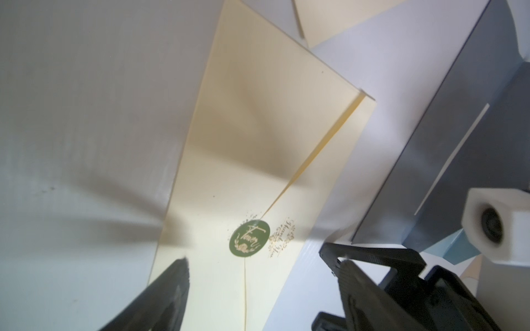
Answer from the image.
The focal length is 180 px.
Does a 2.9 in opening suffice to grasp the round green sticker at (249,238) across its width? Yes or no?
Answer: yes
